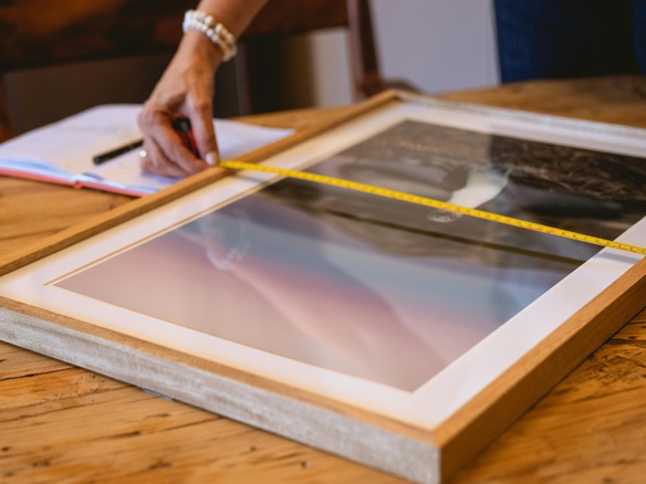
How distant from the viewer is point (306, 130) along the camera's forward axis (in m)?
1.34

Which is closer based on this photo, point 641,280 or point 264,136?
point 641,280

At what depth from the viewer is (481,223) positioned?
3.39 feet

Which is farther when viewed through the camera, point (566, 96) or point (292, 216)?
point (566, 96)

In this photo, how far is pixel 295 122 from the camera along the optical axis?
157cm

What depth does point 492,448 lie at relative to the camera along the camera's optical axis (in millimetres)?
705

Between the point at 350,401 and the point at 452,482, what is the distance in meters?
0.10

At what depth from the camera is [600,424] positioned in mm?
727

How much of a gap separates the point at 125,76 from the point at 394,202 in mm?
2444

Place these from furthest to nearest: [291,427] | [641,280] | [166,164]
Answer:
[166,164] → [641,280] → [291,427]

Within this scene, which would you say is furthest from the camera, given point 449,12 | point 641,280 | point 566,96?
point 449,12

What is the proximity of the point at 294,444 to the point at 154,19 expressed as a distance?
1.32 m

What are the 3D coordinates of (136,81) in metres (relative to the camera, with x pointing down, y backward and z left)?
(-0.59, -3.37, 0.68)

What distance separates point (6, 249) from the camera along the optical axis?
113 centimetres

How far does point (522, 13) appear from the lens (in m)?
1.74

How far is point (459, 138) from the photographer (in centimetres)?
133

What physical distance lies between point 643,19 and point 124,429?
1.21 m

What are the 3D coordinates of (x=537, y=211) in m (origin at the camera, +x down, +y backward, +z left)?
(-0.04, -1.06, -0.25)

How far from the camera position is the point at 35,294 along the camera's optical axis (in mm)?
906

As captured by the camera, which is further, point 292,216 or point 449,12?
point 449,12

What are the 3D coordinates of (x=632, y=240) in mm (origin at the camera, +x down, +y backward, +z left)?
(-2, -974, -335)

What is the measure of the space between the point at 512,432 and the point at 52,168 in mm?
864

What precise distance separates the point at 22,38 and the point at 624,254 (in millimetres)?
1270
